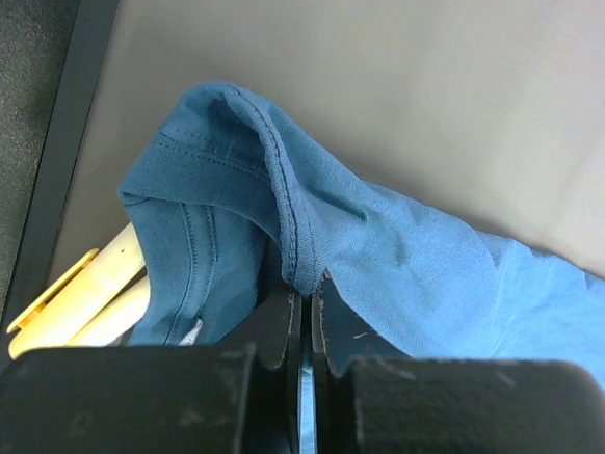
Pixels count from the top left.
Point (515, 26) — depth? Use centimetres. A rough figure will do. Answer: It's roughly 19 cm from the lens.
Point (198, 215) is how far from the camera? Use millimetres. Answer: 143 mm or so.
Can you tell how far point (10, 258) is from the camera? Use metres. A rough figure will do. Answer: It's about 0.15 m away.
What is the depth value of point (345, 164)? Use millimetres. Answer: It's about 181 mm away.
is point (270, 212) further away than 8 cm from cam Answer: Yep
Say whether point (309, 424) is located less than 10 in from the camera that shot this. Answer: Yep
